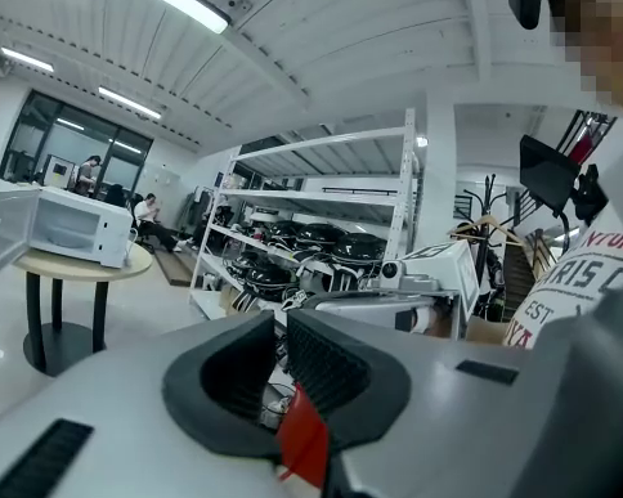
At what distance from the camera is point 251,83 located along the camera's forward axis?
1.91m

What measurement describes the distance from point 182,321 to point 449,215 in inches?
99.57

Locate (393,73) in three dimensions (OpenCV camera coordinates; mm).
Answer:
(924, -1738, 1486)

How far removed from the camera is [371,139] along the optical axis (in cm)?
117.7

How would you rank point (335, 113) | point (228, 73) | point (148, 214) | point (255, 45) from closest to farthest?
point (255, 45) → point (228, 73) → point (335, 113) → point (148, 214)

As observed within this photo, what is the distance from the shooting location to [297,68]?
5.348ft

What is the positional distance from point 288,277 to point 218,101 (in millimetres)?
3011

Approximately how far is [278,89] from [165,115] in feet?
9.73

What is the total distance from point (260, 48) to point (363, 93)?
129.3cm

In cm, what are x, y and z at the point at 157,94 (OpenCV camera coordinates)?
(-253.9, -256.8, 200.3)

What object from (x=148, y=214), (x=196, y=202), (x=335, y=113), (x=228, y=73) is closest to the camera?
(x=228, y=73)

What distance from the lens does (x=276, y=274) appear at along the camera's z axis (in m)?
1.52

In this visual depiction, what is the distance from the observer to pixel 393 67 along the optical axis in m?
1.41

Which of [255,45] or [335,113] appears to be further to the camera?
[335,113]

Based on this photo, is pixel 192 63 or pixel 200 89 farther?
pixel 200 89

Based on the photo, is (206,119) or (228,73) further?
(206,119)

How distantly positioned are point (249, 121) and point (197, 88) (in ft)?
3.55

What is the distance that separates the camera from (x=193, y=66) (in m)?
1.56

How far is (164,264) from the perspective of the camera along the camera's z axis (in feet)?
8.86

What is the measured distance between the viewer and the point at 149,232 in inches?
120.89

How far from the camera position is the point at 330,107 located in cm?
225.0

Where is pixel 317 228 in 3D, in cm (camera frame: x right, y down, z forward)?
(4.1, -14.0, 134.0)

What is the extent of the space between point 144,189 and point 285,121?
361.0 centimetres
